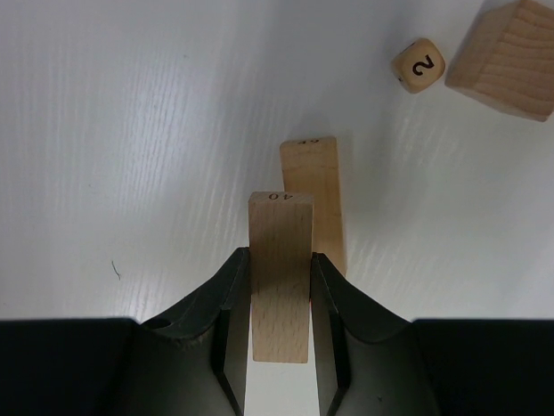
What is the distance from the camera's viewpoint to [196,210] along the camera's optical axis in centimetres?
17.8

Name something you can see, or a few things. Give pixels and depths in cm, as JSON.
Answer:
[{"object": "light-tan plain wooden bar", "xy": [281, 230], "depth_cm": 13.1}]

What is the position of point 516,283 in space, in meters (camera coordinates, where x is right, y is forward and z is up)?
(0.120, 0.171, -0.038)

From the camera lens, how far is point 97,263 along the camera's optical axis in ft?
0.646

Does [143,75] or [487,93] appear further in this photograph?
[143,75]

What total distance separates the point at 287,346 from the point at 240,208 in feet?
0.224

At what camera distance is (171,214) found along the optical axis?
0.591ft

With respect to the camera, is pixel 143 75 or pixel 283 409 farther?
pixel 283 409

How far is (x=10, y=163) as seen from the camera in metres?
0.181

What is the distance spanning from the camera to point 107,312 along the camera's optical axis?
20.9 centimetres

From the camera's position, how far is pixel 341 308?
0.287 feet

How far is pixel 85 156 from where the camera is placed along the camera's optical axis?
0.175 metres

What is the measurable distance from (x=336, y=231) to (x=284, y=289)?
0.123 ft

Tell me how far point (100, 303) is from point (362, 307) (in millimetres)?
175

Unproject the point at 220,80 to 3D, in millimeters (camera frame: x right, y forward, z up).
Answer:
(-25, 154, 56)

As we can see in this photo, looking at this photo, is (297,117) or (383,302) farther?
(383,302)

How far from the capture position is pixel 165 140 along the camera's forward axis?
0.548 ft
